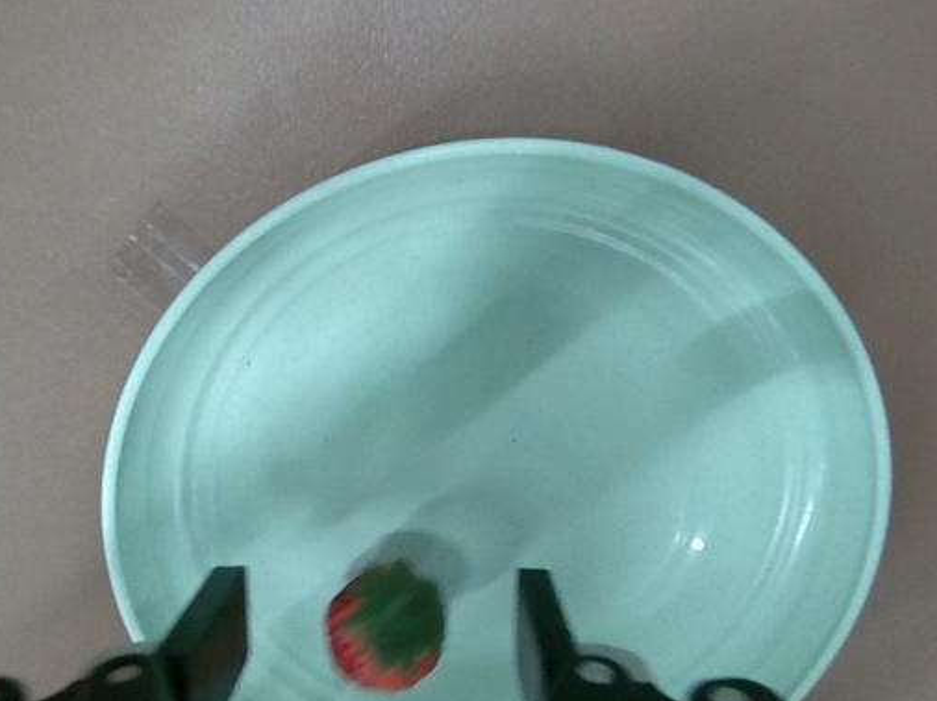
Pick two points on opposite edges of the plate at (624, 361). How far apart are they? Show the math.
True size ≈ 19.0 cm
Opposite edges: (103, 530), (873, 373)
Size in pixels = √((873 − 103)² + (530 − 373)²) = 786 px
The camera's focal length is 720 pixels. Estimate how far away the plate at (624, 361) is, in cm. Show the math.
Depth = focal length × true size / size in pixels = 720 × 19.0 / 786 = 17.4 cm
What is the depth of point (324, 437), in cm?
19.2
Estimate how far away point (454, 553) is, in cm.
20.1
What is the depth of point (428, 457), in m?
0.194
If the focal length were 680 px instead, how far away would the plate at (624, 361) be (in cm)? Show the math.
Depth = focal length × true size / size in pixels = 680 × 19.0 / 786 = 16.4 cm
